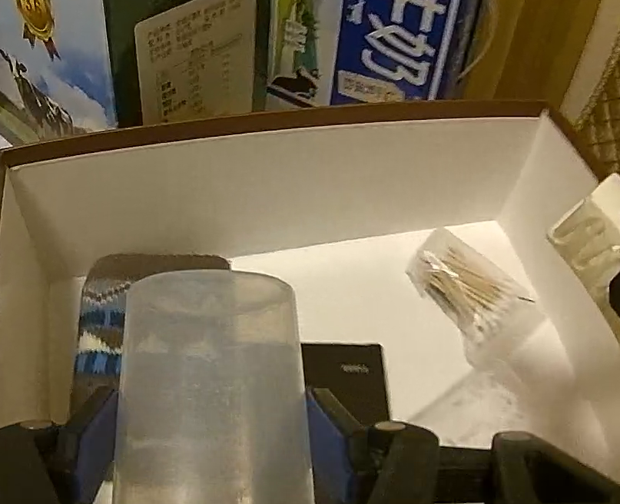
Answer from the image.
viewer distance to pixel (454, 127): 34.4cm.
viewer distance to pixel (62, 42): 28.0cm.
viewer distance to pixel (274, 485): 12.2cm.
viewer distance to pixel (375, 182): 36.2cm.
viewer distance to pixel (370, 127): 32.7cm.
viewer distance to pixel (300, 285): 37.4cm.
